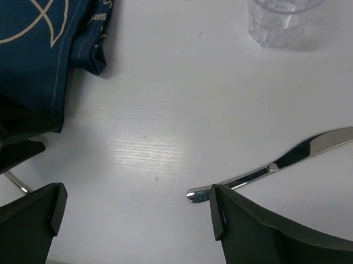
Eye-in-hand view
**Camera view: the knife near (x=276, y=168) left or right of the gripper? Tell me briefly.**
Right, as far as I can tell.

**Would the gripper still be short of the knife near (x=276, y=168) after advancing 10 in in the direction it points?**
Nope.

